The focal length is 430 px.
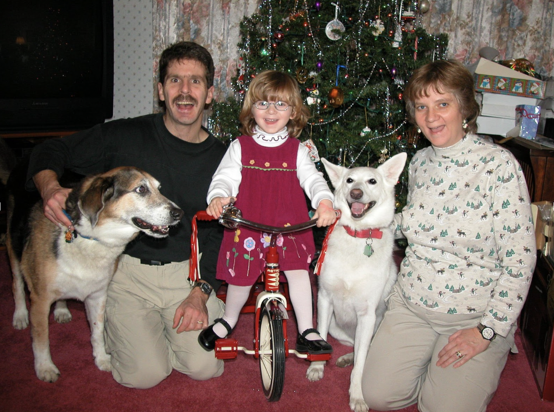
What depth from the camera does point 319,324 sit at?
2359 millimetres

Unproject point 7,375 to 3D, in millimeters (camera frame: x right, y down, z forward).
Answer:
(-1446, 909, 2293)

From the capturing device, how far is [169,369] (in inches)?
93.4

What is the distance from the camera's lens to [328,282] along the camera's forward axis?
7.46 ft

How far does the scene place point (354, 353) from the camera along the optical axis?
2355 mm

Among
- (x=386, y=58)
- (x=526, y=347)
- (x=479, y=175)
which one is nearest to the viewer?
(x=479, y=175)

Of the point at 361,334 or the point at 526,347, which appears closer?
the point at 361,334

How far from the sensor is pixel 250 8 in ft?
15.7

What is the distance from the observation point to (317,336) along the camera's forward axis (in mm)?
2100

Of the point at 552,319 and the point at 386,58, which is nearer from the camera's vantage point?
the point at 552,319

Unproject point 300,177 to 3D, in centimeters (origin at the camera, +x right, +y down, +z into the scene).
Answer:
(13, -15, 233)

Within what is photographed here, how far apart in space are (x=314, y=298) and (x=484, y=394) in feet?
4.76

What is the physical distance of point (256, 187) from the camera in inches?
90.4

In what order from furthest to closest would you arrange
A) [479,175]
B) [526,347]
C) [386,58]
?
[386,58], [526,347], [479,175]

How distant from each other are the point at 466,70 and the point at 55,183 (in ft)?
7.03

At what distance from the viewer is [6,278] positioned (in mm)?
3609

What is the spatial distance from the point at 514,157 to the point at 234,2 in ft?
12.4

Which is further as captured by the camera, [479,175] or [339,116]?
[339,116]

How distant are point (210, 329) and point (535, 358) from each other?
185 cm

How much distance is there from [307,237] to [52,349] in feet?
5.56

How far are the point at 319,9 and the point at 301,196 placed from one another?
191 cm

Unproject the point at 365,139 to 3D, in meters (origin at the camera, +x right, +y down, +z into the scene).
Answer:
(0.69, -0.51, 3.30)

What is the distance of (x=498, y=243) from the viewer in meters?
2.02
